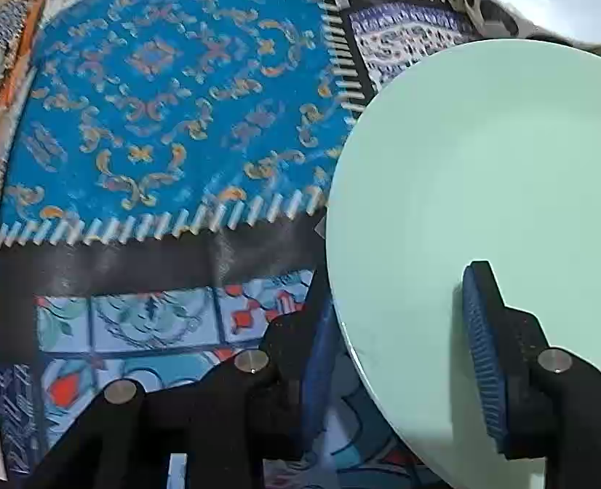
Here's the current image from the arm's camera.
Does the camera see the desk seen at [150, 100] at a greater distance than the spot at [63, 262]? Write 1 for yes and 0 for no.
1

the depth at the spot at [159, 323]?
207 millimeters

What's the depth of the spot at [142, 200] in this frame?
229 millimeters

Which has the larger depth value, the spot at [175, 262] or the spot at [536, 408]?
the spot at [175, 262]

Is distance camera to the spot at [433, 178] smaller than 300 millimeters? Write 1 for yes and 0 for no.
1

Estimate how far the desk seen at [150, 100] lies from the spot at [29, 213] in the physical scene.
101 millimeters

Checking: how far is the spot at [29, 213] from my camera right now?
217 millimeters

